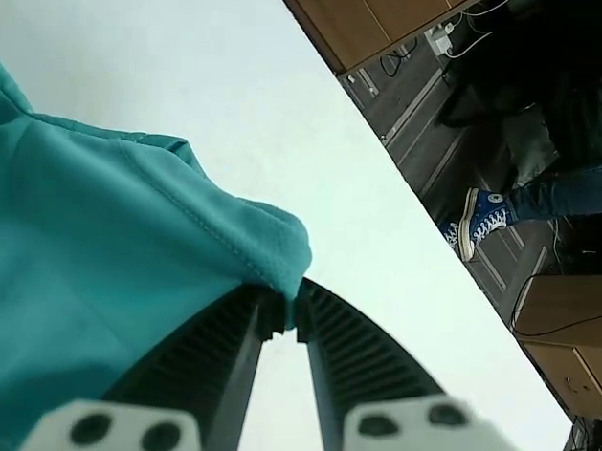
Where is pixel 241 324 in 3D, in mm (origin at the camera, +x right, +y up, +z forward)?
(-15, -26, 113)

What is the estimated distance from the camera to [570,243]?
2182 millimetres

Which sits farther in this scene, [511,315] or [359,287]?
[511,315]

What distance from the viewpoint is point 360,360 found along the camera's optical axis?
98 mm

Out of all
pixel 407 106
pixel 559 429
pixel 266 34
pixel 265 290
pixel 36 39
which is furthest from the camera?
pixel 407 106

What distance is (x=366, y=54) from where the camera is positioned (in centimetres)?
125.4

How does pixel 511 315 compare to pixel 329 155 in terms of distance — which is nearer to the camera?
pixel 329 155

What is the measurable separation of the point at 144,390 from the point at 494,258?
1.929 m

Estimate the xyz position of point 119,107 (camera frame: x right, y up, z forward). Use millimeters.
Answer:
(-109, 71, 263)

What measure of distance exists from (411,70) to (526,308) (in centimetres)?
114.7

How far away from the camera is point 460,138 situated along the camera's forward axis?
1.723m

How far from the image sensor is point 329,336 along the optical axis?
0.108m

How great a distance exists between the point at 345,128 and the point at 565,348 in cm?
171.1

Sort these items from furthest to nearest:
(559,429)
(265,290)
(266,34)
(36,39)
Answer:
(559,429) → (266,34) → (36,39) → (265,290)

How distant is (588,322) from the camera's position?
1636mm

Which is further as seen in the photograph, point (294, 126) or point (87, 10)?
point (294, 126)

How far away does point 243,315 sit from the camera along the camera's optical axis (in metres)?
0.117

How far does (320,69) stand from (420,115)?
4.427 feet

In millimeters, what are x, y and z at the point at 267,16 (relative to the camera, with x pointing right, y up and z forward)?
(-26, 161, 333)

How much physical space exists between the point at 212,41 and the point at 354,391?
280mm

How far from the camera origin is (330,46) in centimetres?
130.3

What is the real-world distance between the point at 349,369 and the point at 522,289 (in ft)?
6.810

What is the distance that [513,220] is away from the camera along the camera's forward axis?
4.445 ft
